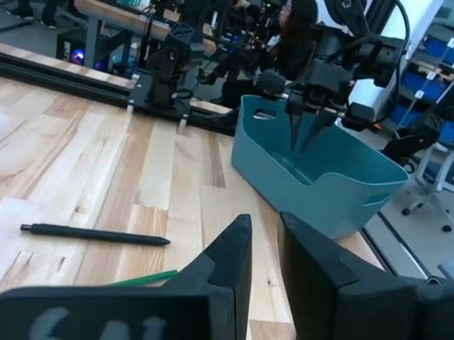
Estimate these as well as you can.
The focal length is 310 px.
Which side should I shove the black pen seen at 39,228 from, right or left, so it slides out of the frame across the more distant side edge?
Left
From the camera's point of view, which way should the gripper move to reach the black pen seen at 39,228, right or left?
Left
